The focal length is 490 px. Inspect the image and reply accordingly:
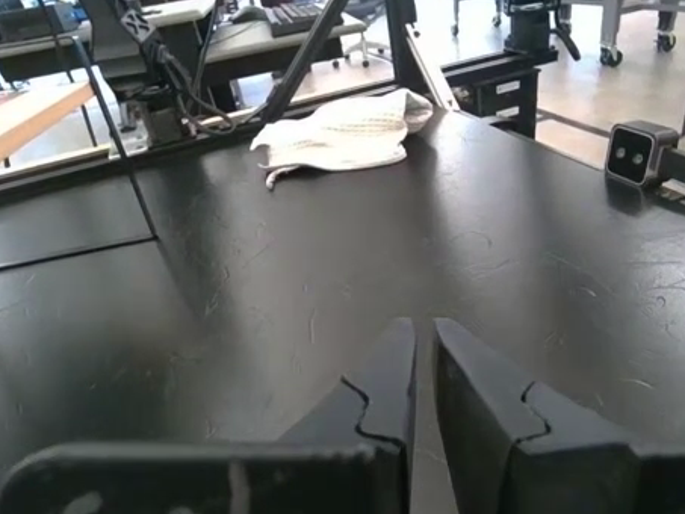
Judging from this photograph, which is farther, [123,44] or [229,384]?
[123,44]

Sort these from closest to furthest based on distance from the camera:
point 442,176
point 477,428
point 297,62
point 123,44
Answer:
point 477,428, point 442,176, point 123,44, point 297,62

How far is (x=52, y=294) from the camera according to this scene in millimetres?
433

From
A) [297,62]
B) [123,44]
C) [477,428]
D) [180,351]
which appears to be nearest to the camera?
[477,428]

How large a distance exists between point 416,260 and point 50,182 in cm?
53.8

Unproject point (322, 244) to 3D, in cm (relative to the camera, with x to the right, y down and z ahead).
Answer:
(-1.6, -1.1, 42.1)

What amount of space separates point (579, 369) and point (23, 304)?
17.01 inches

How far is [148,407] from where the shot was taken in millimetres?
298

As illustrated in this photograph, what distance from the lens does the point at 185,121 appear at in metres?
0.706

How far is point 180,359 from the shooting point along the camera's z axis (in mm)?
329

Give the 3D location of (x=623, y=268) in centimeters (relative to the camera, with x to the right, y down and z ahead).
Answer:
(19.2, 0.8, 31.9)

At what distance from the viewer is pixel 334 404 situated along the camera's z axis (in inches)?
2.63

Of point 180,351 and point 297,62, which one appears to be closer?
point 180,351

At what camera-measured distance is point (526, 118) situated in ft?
2.792

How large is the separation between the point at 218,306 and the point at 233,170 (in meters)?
0.279

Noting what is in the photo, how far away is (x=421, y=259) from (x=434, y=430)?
0.155m

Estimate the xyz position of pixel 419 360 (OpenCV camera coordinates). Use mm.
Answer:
(46, 62, 288)

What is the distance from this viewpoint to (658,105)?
2.719 meters

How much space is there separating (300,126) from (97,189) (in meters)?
0.271

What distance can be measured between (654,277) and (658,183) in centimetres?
12.5

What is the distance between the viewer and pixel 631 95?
9.563 feet

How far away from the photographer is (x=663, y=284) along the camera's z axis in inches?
11.70
